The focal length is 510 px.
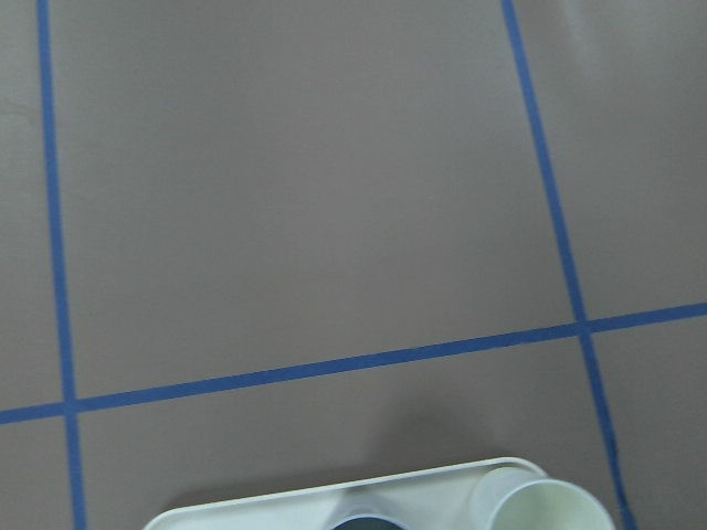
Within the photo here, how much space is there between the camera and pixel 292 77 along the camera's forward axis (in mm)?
437

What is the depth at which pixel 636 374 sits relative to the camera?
394 mm

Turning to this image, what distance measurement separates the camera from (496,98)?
431 millimetres

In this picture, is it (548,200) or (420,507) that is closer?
(420,507)

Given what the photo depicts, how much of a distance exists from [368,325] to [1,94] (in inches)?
14.65

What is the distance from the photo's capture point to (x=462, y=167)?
0.422 meters

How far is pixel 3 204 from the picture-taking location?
0.424m

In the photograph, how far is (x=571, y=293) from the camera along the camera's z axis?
15.94 inches

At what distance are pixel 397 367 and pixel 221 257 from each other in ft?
0.541

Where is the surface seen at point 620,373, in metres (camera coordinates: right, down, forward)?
(0.205, 0.081, 0.395)

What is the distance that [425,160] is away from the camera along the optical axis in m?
0.423

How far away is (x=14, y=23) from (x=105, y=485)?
0.402 meters

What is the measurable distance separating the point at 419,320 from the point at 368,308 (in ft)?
0.134

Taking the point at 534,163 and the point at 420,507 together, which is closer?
the point at 420,507

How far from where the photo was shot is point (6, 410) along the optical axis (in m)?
0.398

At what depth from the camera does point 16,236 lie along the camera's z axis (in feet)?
1.377

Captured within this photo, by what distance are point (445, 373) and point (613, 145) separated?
0.767 ft

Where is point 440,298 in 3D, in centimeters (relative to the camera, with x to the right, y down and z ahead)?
(6.8, 2.4, 40.6)

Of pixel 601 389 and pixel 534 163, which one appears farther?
pixel 534 163

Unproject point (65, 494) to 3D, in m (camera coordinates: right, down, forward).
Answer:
(-0.219, 0.172, 0.388)

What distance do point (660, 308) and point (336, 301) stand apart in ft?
0.833
